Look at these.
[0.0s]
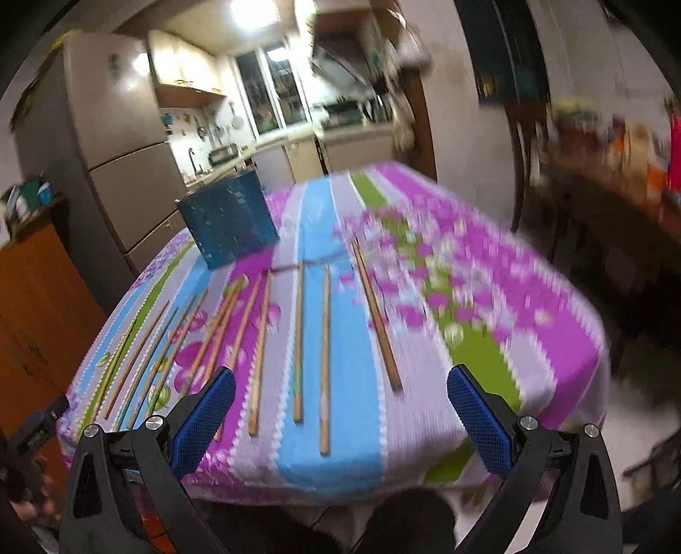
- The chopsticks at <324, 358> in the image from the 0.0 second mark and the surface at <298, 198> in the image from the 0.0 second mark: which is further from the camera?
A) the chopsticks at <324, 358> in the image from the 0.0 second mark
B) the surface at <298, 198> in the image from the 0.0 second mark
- B) the surface at <298, 198> in the image from the 0.0 second mark
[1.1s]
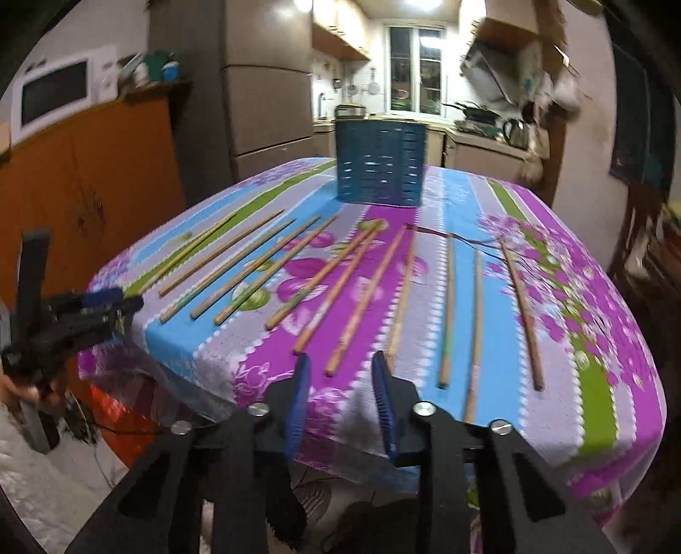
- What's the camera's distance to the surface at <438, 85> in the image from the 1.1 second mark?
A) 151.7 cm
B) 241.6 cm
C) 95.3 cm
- B) 241.6 cm
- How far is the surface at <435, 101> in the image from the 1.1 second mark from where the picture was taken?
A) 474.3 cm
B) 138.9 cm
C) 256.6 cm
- C) 256.6 cm
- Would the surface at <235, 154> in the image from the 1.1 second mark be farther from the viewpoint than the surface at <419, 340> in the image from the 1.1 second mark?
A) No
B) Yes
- B) Yes
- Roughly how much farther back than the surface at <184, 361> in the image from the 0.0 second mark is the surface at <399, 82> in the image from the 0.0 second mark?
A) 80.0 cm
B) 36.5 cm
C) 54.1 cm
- A) 80.0 cm
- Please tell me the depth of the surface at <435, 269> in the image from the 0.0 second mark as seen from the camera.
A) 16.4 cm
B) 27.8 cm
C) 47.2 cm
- B) 27.8 cm
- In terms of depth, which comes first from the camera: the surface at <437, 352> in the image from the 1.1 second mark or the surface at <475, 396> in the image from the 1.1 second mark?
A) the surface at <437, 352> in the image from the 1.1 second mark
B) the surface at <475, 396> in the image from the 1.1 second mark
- B) the surface at <475, 396> in the image from the 1.1 second mark
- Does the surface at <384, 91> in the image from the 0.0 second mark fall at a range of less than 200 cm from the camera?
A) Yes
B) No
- A) Yes
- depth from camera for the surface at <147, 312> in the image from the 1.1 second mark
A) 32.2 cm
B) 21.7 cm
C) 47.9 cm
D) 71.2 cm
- B) 21.7 cm
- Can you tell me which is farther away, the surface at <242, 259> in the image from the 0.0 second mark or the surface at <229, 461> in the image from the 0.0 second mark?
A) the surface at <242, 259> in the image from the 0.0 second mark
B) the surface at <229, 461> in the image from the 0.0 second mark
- A) the surface at <242, 259> in the image from the 0.0 second mark
